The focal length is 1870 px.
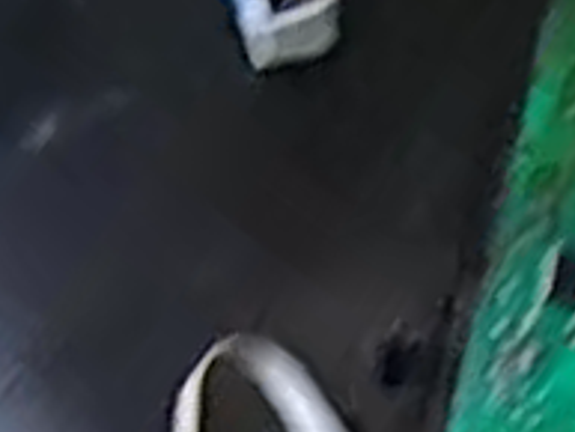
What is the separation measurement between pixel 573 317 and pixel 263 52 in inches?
4.30

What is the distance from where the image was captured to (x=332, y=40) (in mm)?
481

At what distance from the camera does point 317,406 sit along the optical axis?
40.6cm

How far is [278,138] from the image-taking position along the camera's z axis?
47.7cm

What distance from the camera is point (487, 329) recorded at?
0.43 m

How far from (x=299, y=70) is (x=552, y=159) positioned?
0.07 meters

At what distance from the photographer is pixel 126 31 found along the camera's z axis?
19.41 inches

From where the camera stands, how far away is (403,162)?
47.2cm

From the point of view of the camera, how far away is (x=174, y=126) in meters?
0.48

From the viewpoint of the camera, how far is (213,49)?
0.48 m

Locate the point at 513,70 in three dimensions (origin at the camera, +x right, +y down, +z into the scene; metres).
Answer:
(0.057, -0.037, 0.472)

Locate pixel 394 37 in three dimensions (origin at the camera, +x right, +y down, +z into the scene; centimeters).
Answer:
(2.7, -4.6, 47.9)

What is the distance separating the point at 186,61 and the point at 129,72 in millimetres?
16

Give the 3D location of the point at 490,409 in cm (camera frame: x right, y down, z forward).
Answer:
(4.5, 4.3, 41.9)
